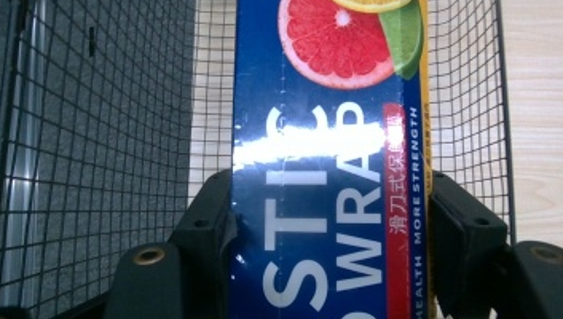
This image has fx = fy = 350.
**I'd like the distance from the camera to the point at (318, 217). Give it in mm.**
80 mm or so.

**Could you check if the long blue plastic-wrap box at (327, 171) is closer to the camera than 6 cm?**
No.

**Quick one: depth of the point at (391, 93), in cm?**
Looks like 8.4 cm.

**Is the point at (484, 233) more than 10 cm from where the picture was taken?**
No.

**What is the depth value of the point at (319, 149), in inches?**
Its depth is about 3.3 in.

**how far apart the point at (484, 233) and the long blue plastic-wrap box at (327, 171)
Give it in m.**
Roughly 0.035 m in a straight line.

